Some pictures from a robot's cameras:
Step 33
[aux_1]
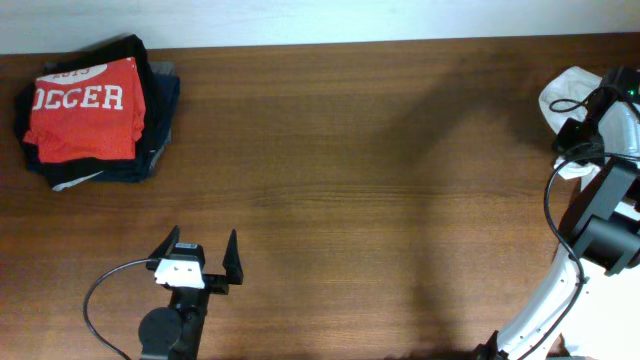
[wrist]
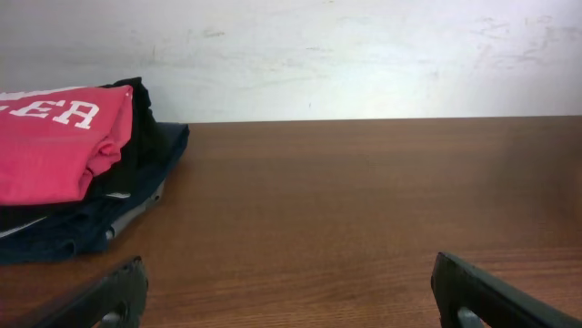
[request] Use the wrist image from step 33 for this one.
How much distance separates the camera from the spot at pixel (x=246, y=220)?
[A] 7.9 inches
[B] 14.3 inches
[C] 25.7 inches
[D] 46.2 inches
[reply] [B] 14.3 inches
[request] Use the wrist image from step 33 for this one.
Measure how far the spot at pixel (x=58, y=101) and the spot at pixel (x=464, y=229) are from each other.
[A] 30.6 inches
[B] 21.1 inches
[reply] [B] 21.1 inches
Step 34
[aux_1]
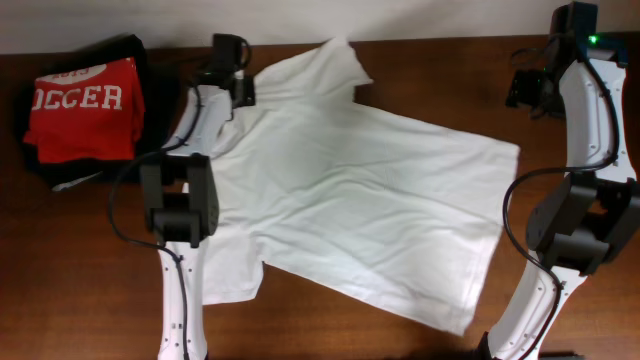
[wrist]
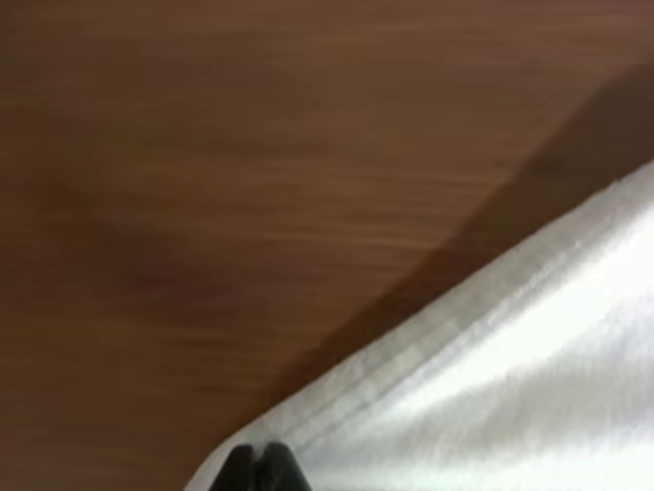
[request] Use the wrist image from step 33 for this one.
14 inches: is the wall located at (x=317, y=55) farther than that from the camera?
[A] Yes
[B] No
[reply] [A] Yes
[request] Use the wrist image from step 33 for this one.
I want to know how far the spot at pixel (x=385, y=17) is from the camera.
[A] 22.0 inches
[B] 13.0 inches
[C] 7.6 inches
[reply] [A] 22.0 inches
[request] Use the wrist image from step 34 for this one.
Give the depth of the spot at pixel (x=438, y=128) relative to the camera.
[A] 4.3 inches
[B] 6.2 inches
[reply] [A] 4.3 inches
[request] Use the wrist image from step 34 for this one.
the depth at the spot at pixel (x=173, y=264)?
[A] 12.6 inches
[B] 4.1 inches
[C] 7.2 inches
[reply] [B] 4.1 inches
